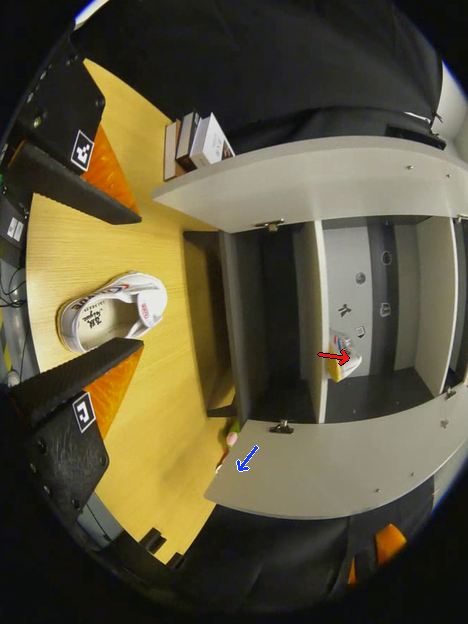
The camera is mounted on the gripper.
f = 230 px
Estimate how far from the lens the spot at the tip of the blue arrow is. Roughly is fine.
The spot at the tip of the blue arrow is at a depth of 14 in.
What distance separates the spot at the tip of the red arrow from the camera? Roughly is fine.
The range from the camera to the spot at the tip of the red arrow is 15 in.
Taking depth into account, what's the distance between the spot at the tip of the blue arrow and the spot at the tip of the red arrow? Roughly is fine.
A straight line from the spot at the tip of the blue arrow to the spot at the tip of the red arrow would be 12 in long.
